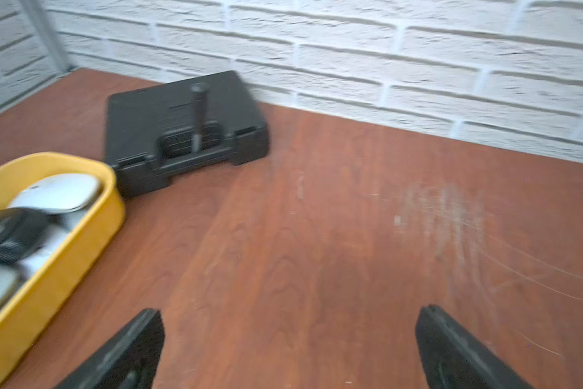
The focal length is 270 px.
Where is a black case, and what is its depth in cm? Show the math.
Position in the image: (151, 126)
Opposite edges: (105, 150), (258, 109)
Apparent span = sqrt((258 - 105)^2 + (150 - 109)^2) = 158 px
Actual span ≈ 22.2 cm
Depth = focal length * actual span / apparent span = 270 * 22.2 / 158 = 37.9 cm
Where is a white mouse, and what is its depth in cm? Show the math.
Position in the image: (60, 193)
Opposite edges: (11, 201), (99, 187)
Apparent span = sqrt((99 - 11)^2 + (201 - 187)^2) = 89 px
Actual span ≈ 10.8 cm
Depth = focal length * actual span / apparent span = 270 * 10.8 / 89 = 32.8 cm
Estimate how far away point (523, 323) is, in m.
0.296
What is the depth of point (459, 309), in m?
0.302
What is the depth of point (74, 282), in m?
0.297
